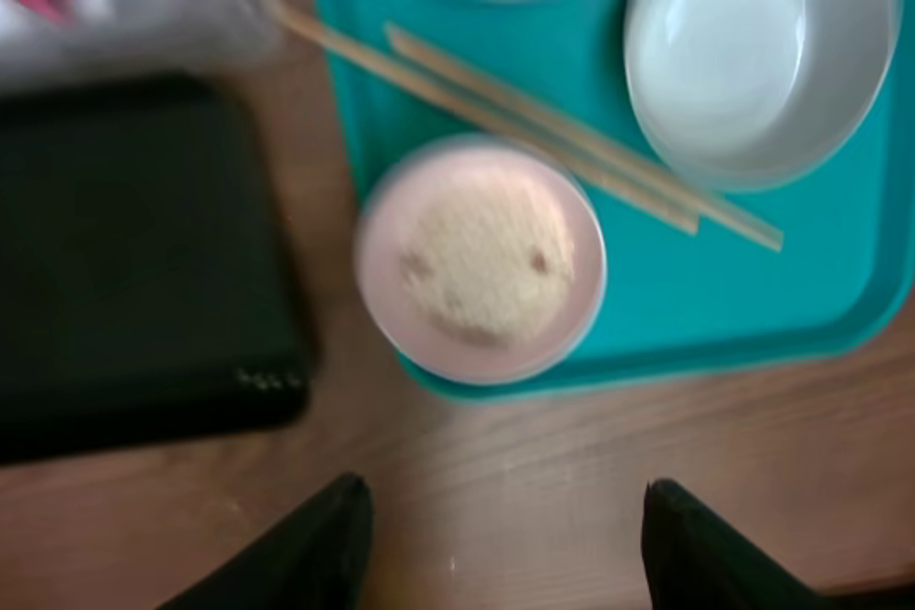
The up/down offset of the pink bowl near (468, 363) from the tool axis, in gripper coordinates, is 3.5 inches down.
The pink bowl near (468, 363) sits 8.2 inches from the gripper's fingertips.
